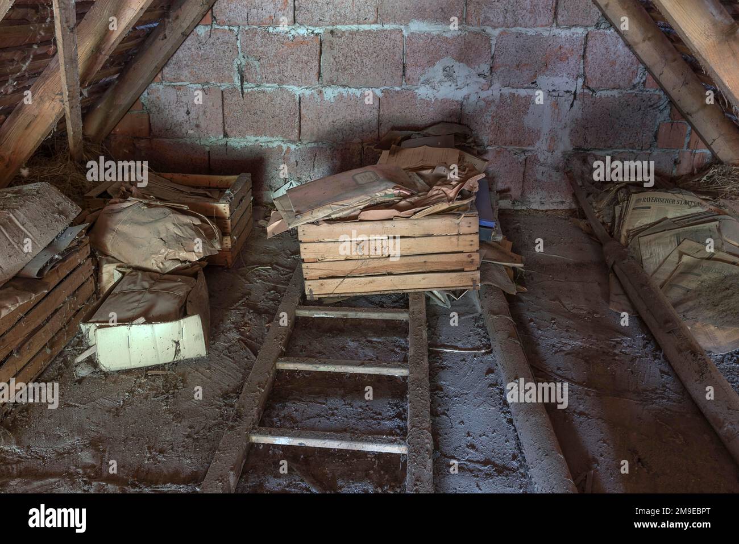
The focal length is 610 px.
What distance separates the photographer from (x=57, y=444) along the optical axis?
2.34m

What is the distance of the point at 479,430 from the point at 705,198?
2398 mm

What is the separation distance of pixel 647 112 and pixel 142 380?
11.8 feet

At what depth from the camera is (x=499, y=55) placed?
4059 mm

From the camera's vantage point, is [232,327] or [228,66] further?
[228,66]

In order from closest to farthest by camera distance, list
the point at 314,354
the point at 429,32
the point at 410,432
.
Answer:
1. the point at 410,432
2. the point at 314,354
3. the point at 429,32

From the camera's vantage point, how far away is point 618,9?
3.75 m

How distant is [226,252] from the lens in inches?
142

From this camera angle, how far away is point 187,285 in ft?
9.86

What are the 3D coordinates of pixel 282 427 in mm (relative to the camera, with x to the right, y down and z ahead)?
(-343, 612, 2414)

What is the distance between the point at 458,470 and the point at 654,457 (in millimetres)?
748

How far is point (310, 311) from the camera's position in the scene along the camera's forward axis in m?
3.12

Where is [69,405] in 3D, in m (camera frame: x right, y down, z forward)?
(-1.25, 0.55, 2.55)

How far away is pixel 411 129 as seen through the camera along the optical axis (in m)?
4.25

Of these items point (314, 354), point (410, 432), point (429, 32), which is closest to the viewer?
point (410, 432)

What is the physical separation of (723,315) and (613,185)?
1.44 meters

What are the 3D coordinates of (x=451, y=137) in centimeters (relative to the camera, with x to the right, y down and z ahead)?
(53, -87, 400)

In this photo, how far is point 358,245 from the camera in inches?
120

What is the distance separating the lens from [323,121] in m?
4.29

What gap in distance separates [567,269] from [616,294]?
1.29ft

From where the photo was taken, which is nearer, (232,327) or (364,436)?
(364,436)

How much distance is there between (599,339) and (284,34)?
9.06 feet

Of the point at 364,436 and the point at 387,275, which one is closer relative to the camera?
the point at 364,436
